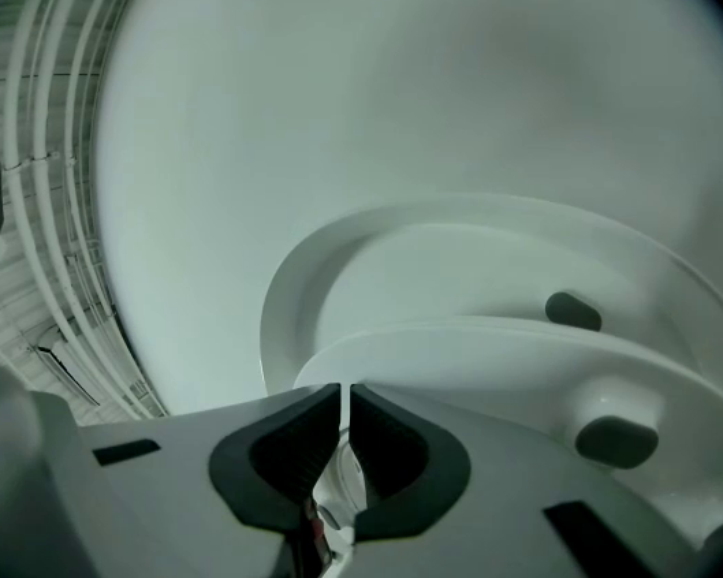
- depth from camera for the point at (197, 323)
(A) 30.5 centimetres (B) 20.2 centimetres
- A
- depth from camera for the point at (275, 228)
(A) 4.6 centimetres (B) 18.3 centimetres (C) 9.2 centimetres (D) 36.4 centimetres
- B
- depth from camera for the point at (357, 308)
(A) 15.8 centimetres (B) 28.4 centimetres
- A
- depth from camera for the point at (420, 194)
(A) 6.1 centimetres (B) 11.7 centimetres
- B
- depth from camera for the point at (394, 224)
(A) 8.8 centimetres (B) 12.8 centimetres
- B
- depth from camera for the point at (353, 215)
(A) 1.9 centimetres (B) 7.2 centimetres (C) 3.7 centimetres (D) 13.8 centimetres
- D
